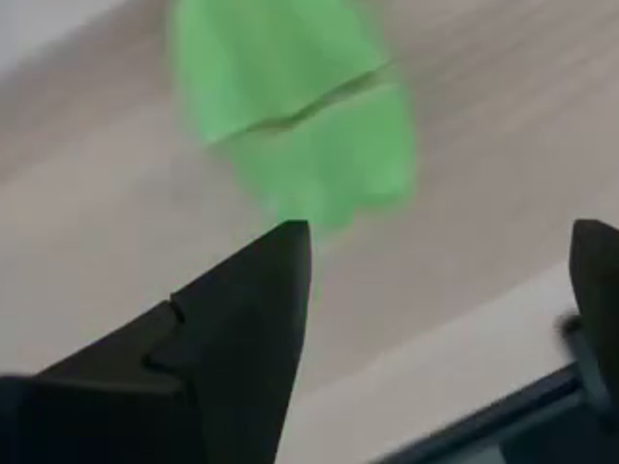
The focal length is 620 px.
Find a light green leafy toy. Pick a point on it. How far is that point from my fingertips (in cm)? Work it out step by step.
Where the fingertips would meet: pixel (446, 253), depth ≈ 11.0 cm
Light green leafy toy: pixel (297, 104), depth ≈ 13.5 cm
Forward = object depth − fingertip depth = 13.5 − 11.0 = 2.5 cm
Right of the fingertips ≈ -3.0 cm
Down from the fingertips ≈ -2.8 cm
Distance = √(forward² + right² + down²) = √(2.5² + (-3.0)² + (-2.8)²) = 4.8 cm
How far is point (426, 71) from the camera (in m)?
0.179
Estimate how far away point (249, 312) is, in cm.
7.4
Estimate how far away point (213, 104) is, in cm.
13.7
